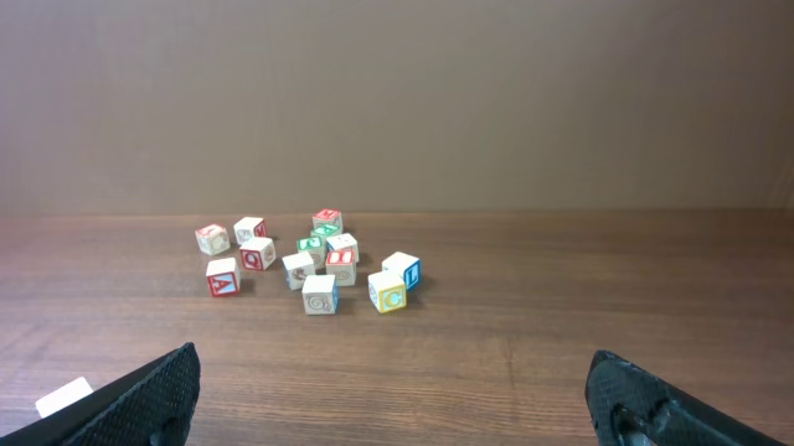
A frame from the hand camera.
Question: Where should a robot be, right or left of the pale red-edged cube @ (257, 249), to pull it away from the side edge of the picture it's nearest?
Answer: right

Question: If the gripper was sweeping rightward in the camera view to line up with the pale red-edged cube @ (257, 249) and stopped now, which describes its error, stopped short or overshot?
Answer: overshot

